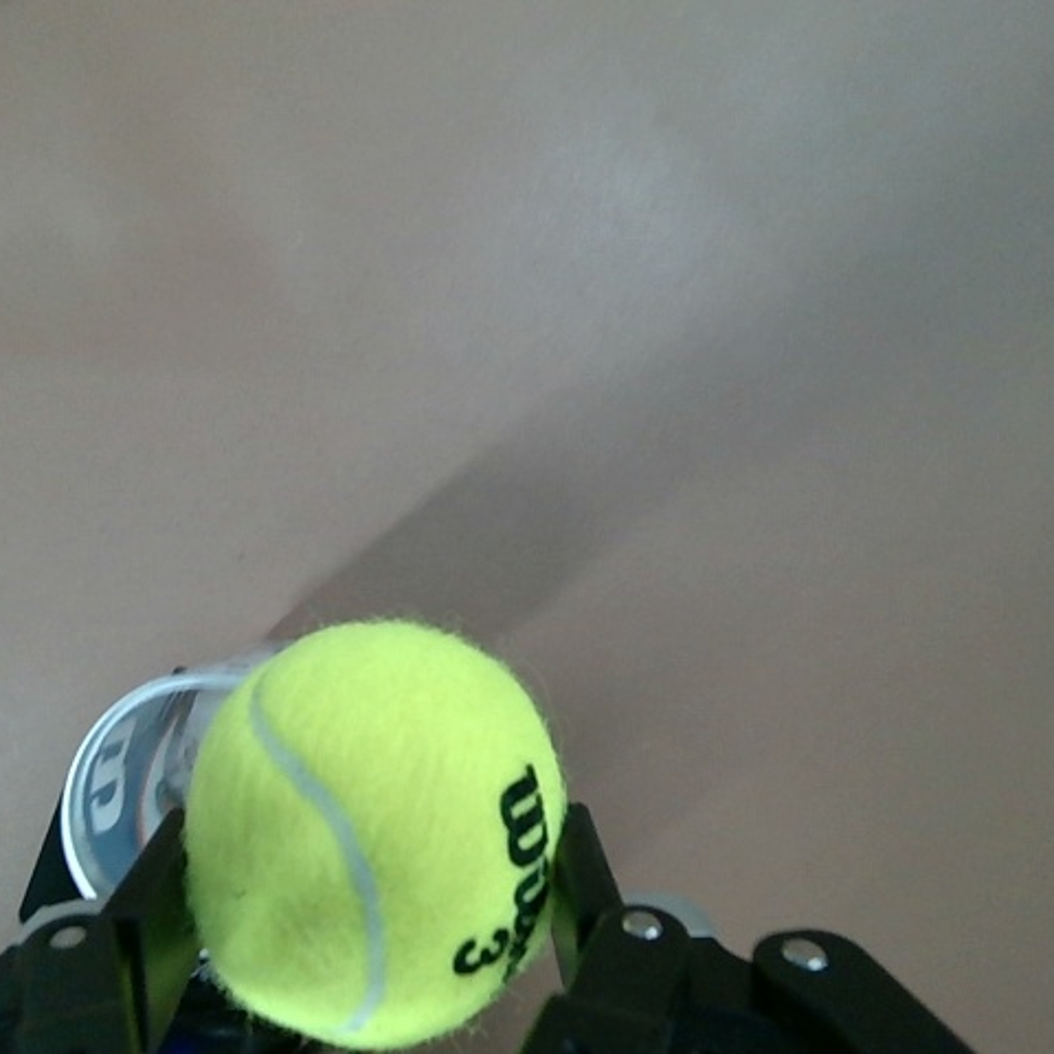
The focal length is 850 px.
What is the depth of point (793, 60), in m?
0.429
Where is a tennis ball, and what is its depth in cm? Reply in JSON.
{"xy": [376, 791], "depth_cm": 11.8}
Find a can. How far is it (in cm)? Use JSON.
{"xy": [128, 778], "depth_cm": 26.9}
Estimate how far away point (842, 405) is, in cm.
43.8
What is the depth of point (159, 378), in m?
0.425
